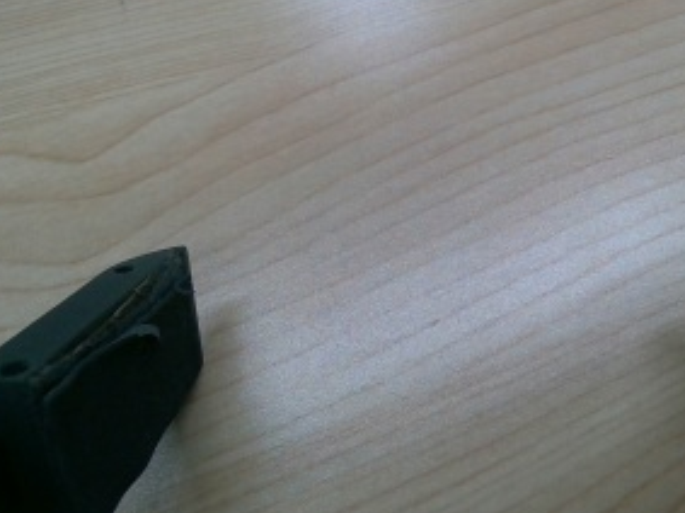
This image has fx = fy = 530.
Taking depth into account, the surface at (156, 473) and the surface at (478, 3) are 0.13 metres apart.
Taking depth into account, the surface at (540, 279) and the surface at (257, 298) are 0.06 metres apart.
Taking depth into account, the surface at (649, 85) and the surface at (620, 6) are 0.03 metres apart.
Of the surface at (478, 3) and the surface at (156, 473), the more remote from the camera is the surface at (478, 3).
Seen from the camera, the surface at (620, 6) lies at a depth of 0.13 metres.
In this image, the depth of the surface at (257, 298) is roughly 0.10 metres.
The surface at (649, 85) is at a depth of 0.12 metres.
